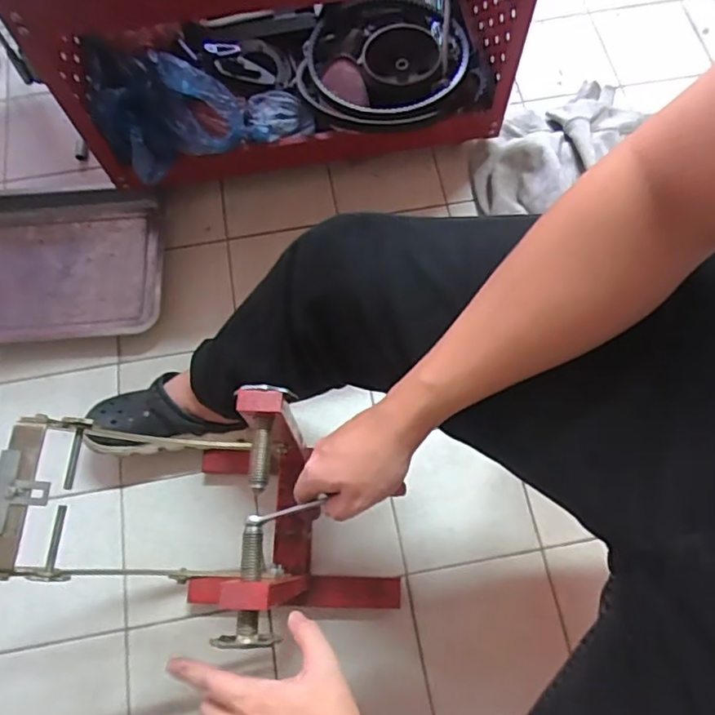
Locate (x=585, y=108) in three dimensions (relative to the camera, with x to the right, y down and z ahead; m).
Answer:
(0.412, -0.451, 1.024)

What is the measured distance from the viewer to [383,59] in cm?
96.5

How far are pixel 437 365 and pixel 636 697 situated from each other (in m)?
0.234

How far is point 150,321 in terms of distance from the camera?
0.892 metres

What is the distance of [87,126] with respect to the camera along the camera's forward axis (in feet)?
2.605

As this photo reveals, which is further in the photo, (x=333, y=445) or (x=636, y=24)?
(x=636, y=24)

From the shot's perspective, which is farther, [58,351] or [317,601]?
[58,351]

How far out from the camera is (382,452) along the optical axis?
1.339 feet

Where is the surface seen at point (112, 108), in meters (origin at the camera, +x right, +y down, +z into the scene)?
(-0.356, -0.362, 0.823)

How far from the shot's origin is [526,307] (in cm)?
35.0

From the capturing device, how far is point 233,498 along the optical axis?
838 millimetres

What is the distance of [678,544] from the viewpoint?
0.341 m

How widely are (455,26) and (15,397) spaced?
0.903 m

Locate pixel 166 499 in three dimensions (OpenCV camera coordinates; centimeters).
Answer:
(-28.2, 20.8, 83.4)

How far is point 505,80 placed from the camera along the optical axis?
2.917 ft

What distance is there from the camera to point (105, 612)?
30.75 inches

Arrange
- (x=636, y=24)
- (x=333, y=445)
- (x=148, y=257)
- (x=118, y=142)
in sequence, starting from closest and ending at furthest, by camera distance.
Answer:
(x=333, y=445), (x=118, y=142), (x=148, y=257), (x=636, y=24)

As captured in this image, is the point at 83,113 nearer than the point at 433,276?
No

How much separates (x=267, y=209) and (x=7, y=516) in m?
0.647

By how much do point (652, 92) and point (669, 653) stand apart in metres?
1.075

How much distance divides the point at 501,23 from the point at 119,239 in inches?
27.61

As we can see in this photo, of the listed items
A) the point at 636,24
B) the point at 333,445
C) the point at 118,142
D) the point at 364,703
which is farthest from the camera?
the point at 636,24

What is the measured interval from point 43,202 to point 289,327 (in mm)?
671
